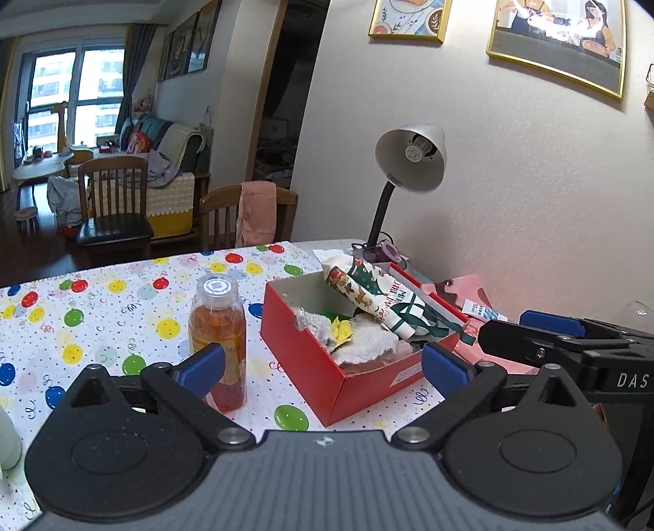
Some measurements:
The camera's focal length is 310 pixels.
real distance the white fluffy cloth near (368, 339) to pixel (552, 242) = 55.9 centimeters.
pixel (265, 363) camera depth = 45.7 centimeters.
red box position in the image = (327, 367)
measured distance pixel (154, 242) to pixel (175, 212) = 24.6 centimeters.
